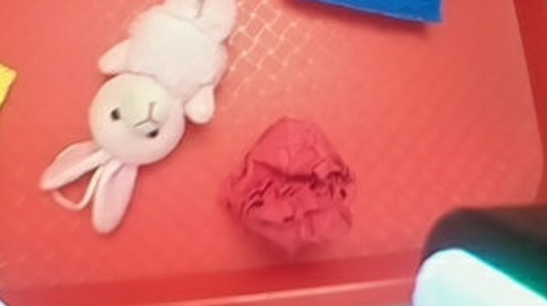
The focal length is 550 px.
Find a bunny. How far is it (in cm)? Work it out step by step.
Pixel: (167, 69)
Endpoints: (100, 59), (183, 131)
Apparent span = √((183 - 100)² + (131 - 59)²) = 110 px
True span ≈ 4.5 cm
Distance = focal length × true span / apparent span = 550 × 4.5 / 110 = 22.5 cm
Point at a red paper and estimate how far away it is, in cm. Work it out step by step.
Pixel: (290, 193)
Endpoints: (253, 148), (341, 236)
Apparent span = √((341 - 253)² + (236 - 148)²) = 124 px
True span ≈ 4.6 cm
Distance = focal length × true span / apparent span = 550 × 4.6 / 124 = 20.4 cm
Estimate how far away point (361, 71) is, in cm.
24.2
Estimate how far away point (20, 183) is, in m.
0.229
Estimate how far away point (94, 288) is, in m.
0.222
